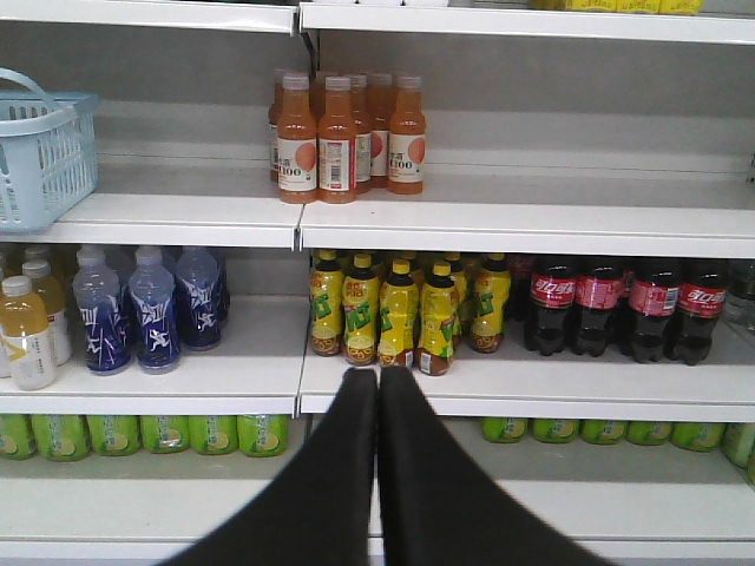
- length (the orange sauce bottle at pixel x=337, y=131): 19.7 cm
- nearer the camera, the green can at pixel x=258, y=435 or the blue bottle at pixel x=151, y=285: The blue bottle
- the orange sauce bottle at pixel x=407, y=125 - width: 5.9 cm
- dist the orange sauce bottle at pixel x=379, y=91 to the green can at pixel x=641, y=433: 89.1 cm
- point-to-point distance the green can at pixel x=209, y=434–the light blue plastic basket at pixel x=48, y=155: 63.0 cm
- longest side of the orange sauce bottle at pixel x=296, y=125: 20.1 cm
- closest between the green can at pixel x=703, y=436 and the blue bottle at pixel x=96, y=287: The blue bottle
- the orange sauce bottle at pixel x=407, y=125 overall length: 19.7 cm
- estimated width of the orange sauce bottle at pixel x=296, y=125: 5.9 cm
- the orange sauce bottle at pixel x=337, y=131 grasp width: 5.6 cm
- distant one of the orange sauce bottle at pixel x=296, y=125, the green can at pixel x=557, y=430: The green can
